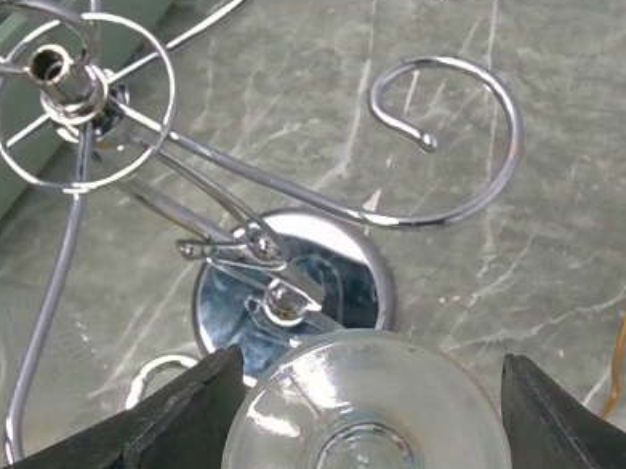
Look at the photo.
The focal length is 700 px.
The camera is separated from the point at 377,359 by 13 centimetres.
The camera is separated from the point at 423,103 by 55 centimetres.
The camera is separated from the point at 535,106 by 54 centimetres.
The camera is separated from the point at 613,234 by 50 centimetres.
The camera is separated from the point at 74,351 by 54 centimetres.
The camera is separated from the point at 599,136 by 52 centimetres.
The camera is separated from the point at 284,140 by 56 centimetres.
A string stretched from the point at 535,106 to the point at 74,351 would measure 40 centimetres.
